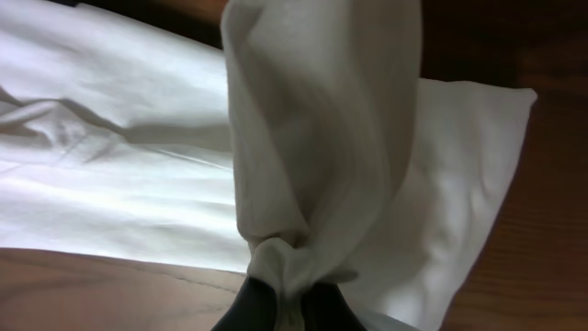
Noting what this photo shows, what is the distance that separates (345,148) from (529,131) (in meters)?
0.122

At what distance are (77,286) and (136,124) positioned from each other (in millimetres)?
135

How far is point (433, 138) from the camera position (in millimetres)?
172

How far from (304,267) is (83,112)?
0.130 meters

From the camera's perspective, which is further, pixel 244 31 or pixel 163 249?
pixel 163 249

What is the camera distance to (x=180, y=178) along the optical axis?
16.2 centimetres

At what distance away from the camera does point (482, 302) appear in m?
0.224

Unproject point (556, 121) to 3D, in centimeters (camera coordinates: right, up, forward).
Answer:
(16.1, 2.6, 18.0)

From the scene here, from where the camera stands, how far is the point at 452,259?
0.200 m

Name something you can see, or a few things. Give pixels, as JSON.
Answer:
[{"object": "white cloth", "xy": [312, 138]}]

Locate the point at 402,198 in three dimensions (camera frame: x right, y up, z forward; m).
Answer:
(0.068, -0.021, 0.182)

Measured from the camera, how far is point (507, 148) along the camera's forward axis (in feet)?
0.585

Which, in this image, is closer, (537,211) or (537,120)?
(537,120)

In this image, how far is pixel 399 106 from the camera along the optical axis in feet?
0.540

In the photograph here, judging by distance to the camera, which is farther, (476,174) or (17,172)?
(476,174)

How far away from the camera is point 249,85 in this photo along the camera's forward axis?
0.141 metres

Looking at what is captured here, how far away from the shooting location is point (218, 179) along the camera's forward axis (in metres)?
0.165

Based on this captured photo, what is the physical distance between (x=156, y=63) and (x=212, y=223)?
0.098 meters
